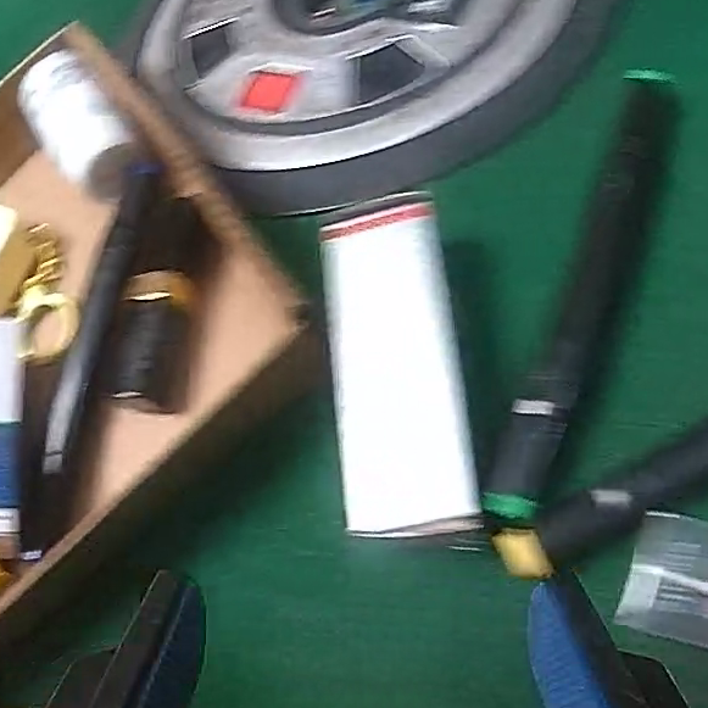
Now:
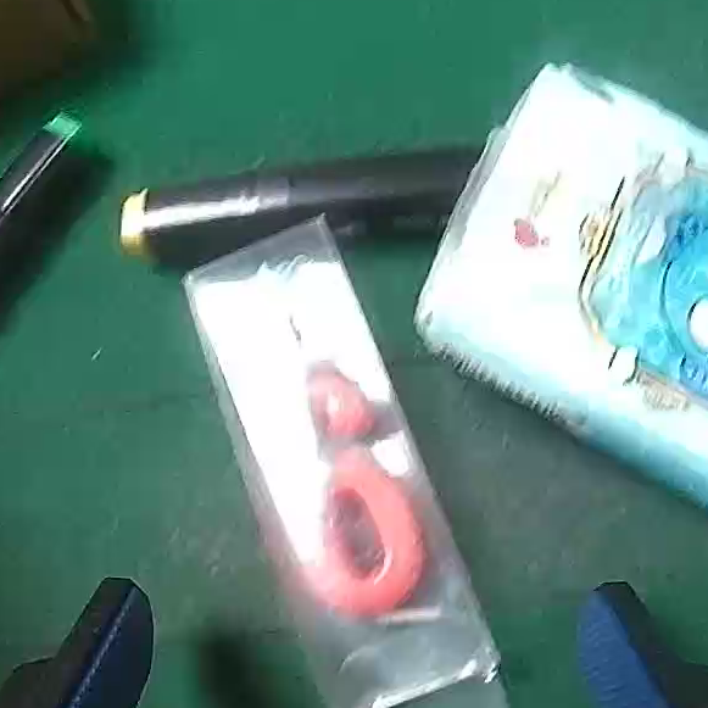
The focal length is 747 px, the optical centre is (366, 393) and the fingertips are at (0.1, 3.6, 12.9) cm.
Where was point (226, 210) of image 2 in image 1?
[609, 508]
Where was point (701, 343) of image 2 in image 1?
out of view
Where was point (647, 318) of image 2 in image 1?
out of view
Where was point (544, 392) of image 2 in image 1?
out of view
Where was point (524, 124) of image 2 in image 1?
out of view
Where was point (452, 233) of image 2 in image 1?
out of view
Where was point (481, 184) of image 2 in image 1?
out of view
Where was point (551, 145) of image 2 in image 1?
out of view
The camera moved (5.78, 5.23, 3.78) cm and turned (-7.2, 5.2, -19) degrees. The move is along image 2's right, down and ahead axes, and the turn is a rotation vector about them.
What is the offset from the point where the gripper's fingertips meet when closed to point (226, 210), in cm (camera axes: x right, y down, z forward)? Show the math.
Match in image 1: (609, 508)
Lens distortion: small
Without the rotation = (609, 508) rotated by (7.2, -5.2, 19) degrees = (501, 472)
Shift in x = 501 - 226 = 275 px
Pixels from centre = 501 - 366 = 135 px
Depth = (focal length · move right - pixels from centre · move ahead) / shift = (747 · 5.78 - 135 · 3.78) / 275 = (4317.66 - 510.3) / 275 = 3807.36 / 275 = 13.8 cm
Right of the camera = (x - centre x) · depth / focal length = (226 - 366) · 13.8 / 747 = -2.6 cm
Down from the camera = (y - centre y) · depth / focal length = (210 - 393) · 13.8 / 747 = -3.4 cm
From the fingertips = (right, down, depth) - fingertips = (-2.6, -3.4, 13.8) - (0.1, 3.6, 12.9) = (-2.7, -7.0, 0.9) cm
Is that point where the fingertips would close? no
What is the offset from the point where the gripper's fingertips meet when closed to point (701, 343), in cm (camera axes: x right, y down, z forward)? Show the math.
Match in image 1: out of view, so can't triangulate
Estimated depth ≈ 11.5 cm
Right of the camera ≈ 5.6 cm
Down from the camera ≈ -0.8 cm
From the fingertips = (right, down, depth) - fingertips = (5.6, -0.8, 11.5) - (0.1, 3.6, 12.9) = (5.5, -4.4, -1.4) cm
Is that point where the fingertips would close? no
